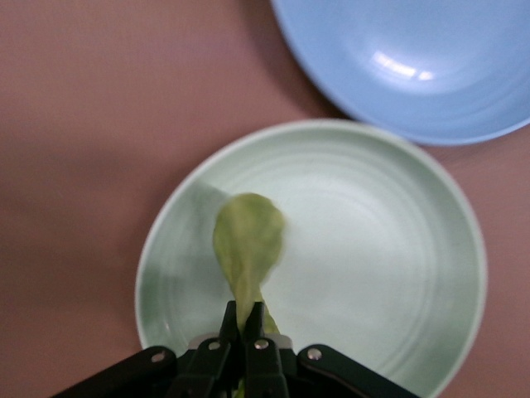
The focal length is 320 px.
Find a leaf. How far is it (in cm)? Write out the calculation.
Position in the image: (247, 240)
Endpoints: (239, 330), (252, 193)
Span in pixels = sqrt((252 - 239)**2 + (330 - 193)**2) = 138 px
Physical span ~ 6.6 cm
Distance = focal length * physical span / span in pixels = 320 * 6.6 / 138 = 15.3 cm
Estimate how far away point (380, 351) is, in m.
0.207
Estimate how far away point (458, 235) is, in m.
0.203
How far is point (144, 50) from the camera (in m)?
0.178
